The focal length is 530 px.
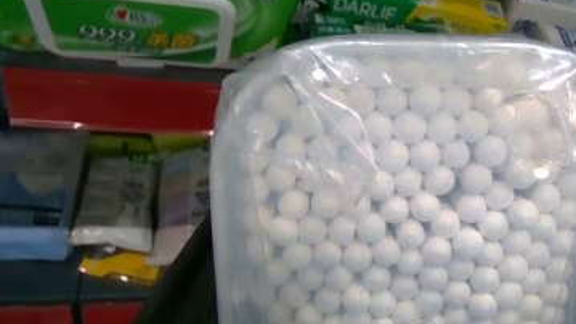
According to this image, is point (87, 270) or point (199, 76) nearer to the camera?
point (199, 76)

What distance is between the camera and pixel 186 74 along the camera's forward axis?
383 mm

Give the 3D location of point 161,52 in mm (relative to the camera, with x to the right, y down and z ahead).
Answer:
(-81, -70, 362)

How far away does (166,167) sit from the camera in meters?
0.796

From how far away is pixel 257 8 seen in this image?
0.338m

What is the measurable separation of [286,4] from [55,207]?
1.647 feet

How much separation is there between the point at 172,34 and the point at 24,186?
0.475 meters

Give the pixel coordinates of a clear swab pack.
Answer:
(425, 156)

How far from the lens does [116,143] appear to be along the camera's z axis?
0.825 m

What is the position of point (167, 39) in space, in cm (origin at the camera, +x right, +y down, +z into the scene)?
(-7.4, -7.6, 35.0)

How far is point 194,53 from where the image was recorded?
1.194ft

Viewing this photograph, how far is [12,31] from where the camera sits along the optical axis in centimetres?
35.5

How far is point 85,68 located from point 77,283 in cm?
41.5

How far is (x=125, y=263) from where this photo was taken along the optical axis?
28.18 inches

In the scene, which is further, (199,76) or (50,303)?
(50,303)

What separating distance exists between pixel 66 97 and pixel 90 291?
39.5cm

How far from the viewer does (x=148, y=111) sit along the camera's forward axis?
0.393 metres

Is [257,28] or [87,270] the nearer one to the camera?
[257,28]
